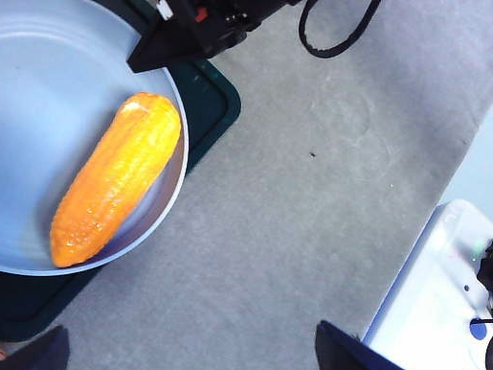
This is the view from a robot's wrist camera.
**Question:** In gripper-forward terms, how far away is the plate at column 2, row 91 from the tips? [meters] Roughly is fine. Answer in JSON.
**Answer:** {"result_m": 0.23}

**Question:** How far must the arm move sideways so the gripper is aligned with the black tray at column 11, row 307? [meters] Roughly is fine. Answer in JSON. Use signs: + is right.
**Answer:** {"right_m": -0.12}

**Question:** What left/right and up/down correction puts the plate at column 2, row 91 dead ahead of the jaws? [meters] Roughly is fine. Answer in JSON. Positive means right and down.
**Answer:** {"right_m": -0.14, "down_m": -0.05}

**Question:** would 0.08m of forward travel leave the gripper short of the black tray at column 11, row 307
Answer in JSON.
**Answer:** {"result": true}

